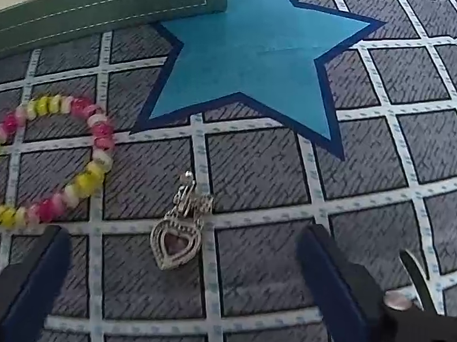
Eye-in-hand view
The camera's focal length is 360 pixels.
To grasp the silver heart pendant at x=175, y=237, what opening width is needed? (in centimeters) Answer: 1.9 cm
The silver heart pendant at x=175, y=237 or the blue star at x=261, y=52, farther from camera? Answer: the blue star
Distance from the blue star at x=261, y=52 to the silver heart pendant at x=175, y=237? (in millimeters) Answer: 94 mm
